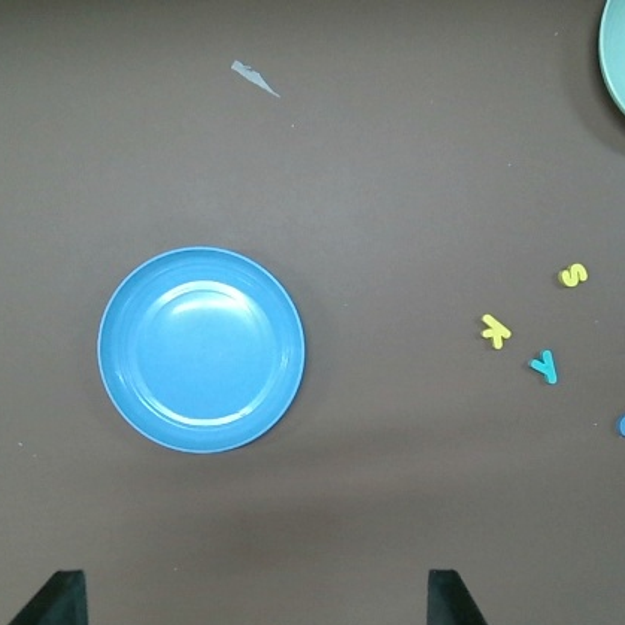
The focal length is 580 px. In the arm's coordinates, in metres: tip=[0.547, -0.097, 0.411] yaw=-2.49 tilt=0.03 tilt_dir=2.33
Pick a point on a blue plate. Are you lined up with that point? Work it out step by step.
Blue plate: pixel (199, 331)
Where the gripper would land: (284, 380)
Error right in the picture ≈ -0.083 m
Error up in the picture ≈ 0.048 m
Picture right, in the arm's axes = (cos(yaw), sin(yaw)) = (cos(-2.49), sin(-2.49)) = (-0.795, -0.606)
Picture up, in the arm's axes = (-sin(yaw), cos(yaw)) = (0.606, -0.795)
Move = error right · picture right + error up · picture up = -0.083 · (-0.795, -0.606) + 0.048 · (0.606, -0.795) = (0.095, 0.012) m
Goal = tip + move = (0.547, -0.097) + (0.095, 0.012) = (0.642, -0.085) m
Length of the move = √(0.095² + 0.012²) = 0.096 m
Lined up (within 0.02 m)? 0.096 ≥ 0.02, so no
